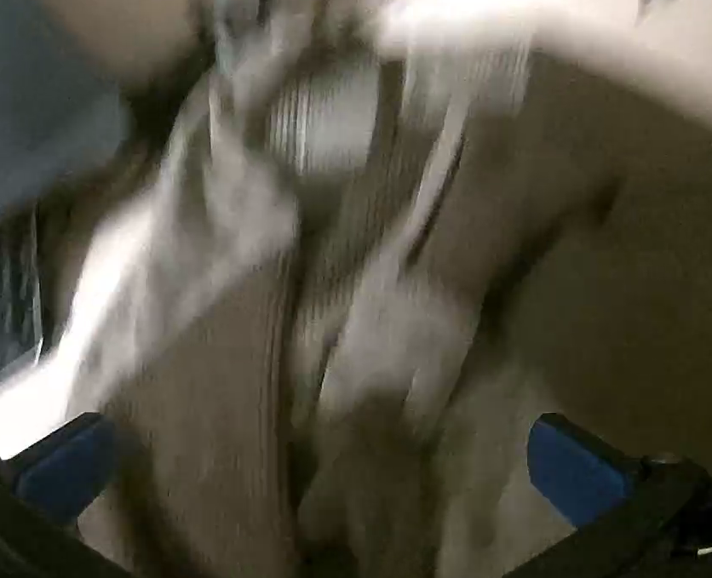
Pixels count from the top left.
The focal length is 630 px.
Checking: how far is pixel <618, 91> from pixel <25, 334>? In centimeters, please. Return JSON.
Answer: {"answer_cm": 38.8}
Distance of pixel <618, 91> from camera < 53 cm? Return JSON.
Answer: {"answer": true}
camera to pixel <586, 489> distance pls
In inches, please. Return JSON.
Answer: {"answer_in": 4.0}
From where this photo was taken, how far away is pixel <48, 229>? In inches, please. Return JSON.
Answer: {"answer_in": 19.5}
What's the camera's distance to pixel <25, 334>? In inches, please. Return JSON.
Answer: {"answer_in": 15.6}
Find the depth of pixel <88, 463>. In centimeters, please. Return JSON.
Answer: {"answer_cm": 10.7}
